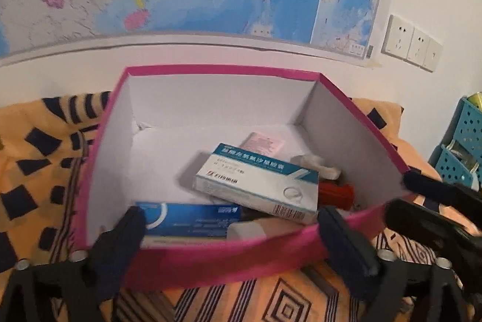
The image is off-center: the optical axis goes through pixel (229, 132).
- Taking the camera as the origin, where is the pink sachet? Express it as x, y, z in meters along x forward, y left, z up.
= (0.313, -0.043, 0.002)
